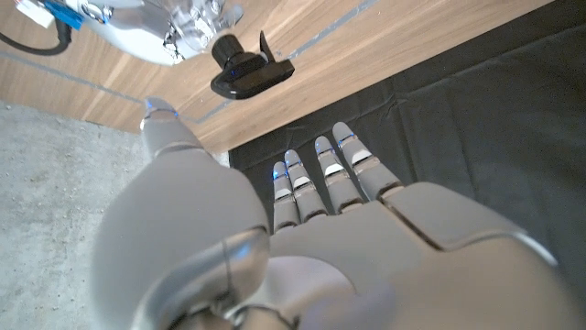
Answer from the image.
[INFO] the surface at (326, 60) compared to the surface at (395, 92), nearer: The surface at (326, 60)
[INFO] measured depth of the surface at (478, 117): 48.8 cm
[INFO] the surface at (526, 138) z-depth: 43.8 cm
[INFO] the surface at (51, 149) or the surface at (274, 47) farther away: The surface at (51, 149)
